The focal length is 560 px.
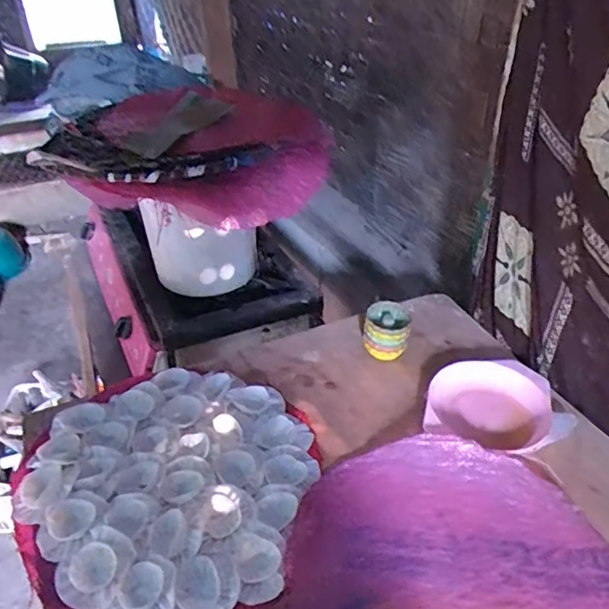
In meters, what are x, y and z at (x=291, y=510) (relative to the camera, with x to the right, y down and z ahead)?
(-0.014, 0.216, 0.587)

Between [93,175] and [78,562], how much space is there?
19.81 inches

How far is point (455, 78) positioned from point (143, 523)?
914 mm

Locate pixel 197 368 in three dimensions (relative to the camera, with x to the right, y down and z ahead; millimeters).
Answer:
(-148, 89, 776)

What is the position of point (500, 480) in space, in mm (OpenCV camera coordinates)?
(218, 197, 623)

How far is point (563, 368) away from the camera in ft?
2.464

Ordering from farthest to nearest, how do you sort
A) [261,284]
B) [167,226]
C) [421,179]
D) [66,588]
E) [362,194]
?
[362,194] → [421,179] → [261,284] → [167,226] → [66,588]

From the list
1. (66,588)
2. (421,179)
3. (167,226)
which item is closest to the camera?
(66,588)

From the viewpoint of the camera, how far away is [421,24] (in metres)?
1.092

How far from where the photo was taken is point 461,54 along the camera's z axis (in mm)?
1000

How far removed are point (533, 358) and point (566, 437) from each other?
14.5 centimetres

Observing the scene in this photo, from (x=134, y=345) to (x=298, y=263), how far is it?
50.0cm

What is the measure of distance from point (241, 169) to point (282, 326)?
13.18 inches

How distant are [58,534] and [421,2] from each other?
1.085m

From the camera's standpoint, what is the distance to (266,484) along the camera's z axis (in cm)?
60.8

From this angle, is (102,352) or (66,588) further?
(102,352)

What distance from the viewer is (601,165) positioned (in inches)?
24.41

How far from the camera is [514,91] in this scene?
69.2 centimetres

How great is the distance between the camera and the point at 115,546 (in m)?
0.546

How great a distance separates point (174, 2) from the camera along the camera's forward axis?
245.5cm

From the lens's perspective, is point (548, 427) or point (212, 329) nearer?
point (548, 427)

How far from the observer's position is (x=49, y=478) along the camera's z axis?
0.606 m

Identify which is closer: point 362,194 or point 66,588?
point 66,588
